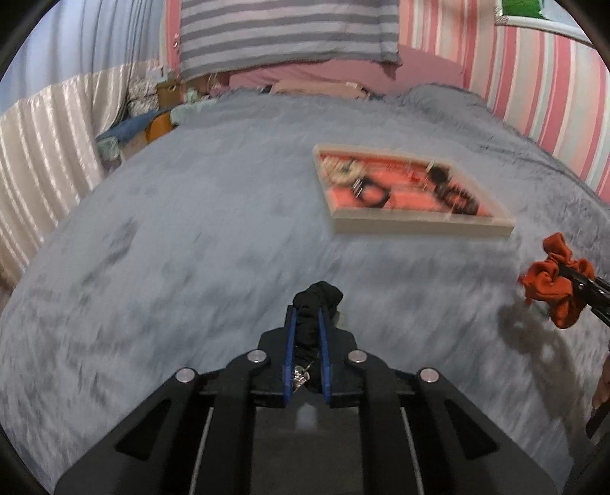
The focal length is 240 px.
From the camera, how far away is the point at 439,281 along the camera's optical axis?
23.1 cm

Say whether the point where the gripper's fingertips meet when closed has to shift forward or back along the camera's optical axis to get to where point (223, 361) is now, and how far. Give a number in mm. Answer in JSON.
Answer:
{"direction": "forward", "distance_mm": 35}

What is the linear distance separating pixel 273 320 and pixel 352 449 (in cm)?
12.7

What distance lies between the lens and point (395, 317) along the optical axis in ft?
0.66

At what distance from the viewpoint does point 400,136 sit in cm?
66.6

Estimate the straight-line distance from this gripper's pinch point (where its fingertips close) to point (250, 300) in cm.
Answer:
9.5

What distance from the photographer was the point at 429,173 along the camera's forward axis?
16.50 inches

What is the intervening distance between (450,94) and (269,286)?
186.3 centimetres

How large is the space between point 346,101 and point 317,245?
4.043 feet

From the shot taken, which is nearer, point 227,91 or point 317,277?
point 317,277

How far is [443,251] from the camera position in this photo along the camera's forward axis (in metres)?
0.27

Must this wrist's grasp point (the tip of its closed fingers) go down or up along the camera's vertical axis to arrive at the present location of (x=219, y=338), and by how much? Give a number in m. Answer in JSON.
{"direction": "down", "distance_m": 0.040}

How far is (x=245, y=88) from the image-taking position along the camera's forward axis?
1.47 m

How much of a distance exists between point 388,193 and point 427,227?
11.6 centimetres

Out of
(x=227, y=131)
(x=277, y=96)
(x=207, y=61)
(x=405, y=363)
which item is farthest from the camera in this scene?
(x=207, y=61)

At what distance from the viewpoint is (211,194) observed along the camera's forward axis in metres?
0.34

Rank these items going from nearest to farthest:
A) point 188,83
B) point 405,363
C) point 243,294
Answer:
point 405,363 → point 243,294 → point 188,83

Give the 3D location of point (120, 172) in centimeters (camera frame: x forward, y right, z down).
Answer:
(43.7, -47.3, -19.8)

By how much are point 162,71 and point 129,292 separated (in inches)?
85.65

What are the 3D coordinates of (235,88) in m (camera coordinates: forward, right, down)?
(1.480, -0.555, -1.276)

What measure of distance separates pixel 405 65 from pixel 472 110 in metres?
0.69

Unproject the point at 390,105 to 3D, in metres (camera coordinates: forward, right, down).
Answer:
(1.243, 0.548, -0.933)

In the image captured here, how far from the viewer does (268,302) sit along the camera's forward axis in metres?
0.21

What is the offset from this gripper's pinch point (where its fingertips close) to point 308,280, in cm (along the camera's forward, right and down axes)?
(9.9, 0.3, -0.5)

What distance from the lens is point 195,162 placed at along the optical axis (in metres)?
0.45

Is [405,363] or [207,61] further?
[207,61]

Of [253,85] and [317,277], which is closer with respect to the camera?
[317,277]
